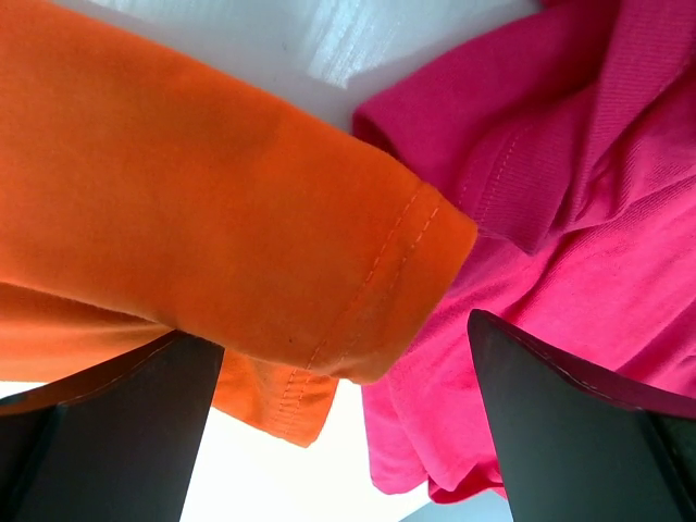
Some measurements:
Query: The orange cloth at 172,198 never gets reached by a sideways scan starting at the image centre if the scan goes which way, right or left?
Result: right
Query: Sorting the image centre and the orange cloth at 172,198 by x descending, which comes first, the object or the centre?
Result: the centre
